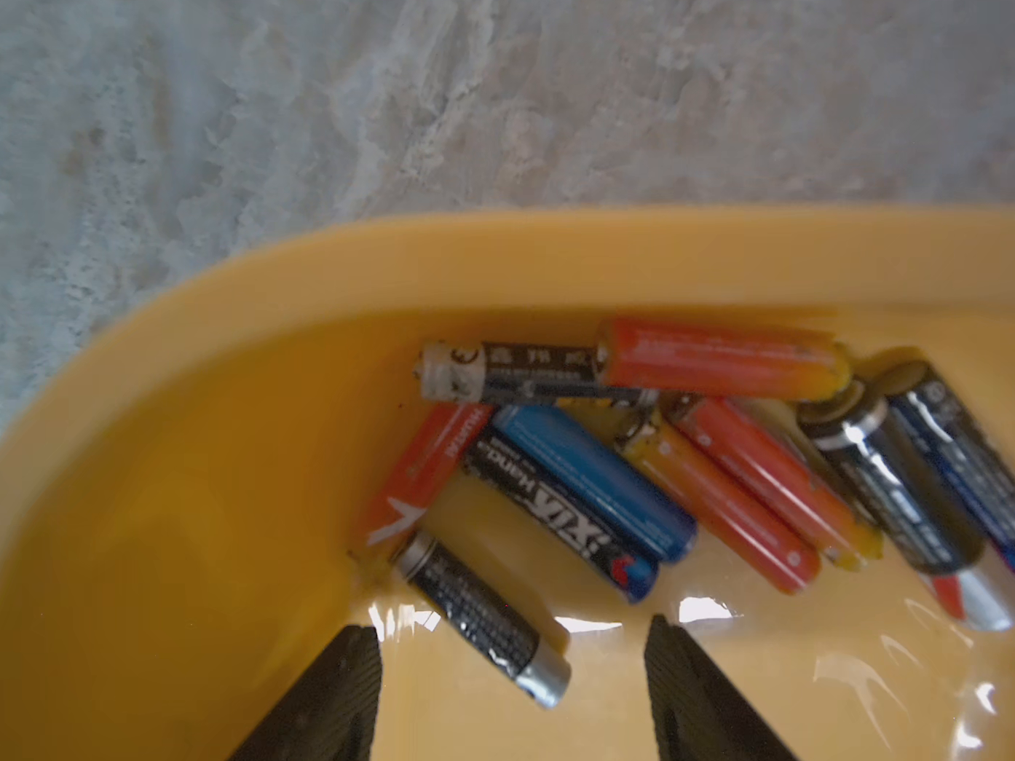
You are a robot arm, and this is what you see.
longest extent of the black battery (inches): 1.7
